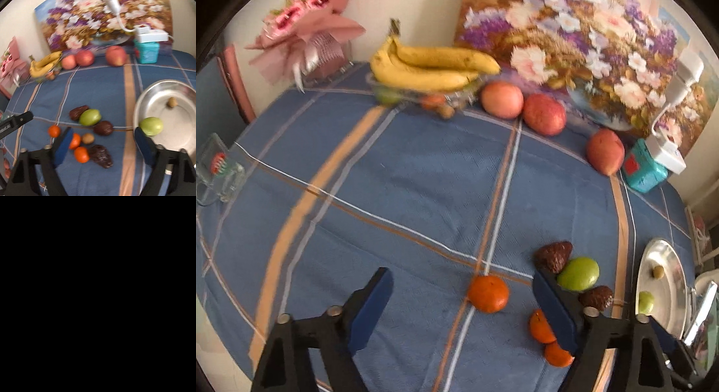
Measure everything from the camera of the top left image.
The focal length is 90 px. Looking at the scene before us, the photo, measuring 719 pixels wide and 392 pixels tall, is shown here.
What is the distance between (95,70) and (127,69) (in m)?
0.11

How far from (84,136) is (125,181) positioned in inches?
5.19

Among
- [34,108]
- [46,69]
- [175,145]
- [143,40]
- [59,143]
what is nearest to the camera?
[59,143]

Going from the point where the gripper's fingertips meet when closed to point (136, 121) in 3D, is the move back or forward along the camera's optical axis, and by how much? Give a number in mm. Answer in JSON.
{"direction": "forward", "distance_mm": 33}

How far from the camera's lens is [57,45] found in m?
0.36

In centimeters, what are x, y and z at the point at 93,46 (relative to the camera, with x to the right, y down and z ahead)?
(-2.2, -21.9, 35.2)

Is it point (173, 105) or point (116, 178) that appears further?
point (173, 105)

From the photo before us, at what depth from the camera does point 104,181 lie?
0.13m

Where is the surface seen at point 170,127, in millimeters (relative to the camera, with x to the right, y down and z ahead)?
(162, 65, 154)

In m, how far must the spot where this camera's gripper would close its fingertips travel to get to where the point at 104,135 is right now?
0.07

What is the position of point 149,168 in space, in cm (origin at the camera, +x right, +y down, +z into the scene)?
(9.9, 13.7, 12.2)

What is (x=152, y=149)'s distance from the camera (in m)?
0.06

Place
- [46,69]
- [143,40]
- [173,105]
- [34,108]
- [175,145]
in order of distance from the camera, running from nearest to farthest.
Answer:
1. [175,145]
2. [173,105]
3. [143,40]
4. [34,108]
5. [46,69]

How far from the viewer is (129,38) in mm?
293

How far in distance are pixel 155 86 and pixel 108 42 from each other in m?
0.26

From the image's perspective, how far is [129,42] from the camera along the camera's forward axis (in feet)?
1.00

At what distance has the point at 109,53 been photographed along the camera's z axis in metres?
0.28

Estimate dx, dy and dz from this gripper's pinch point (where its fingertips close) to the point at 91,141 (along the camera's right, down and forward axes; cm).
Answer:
(-2.1, 4.7, 5.3)

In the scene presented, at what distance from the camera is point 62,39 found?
0.34 metres

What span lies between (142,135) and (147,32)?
288 mm

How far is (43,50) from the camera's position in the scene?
45.3 centimetres

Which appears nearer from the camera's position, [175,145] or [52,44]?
[175,145]

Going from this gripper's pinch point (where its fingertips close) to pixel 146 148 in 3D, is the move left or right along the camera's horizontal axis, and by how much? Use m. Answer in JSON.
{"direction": "right", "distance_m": 0.036}

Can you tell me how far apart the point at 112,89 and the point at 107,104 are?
4.6 cm

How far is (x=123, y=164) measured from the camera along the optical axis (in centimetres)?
14.4

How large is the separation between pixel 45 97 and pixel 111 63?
278mm

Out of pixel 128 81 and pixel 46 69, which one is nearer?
pixel 128 81
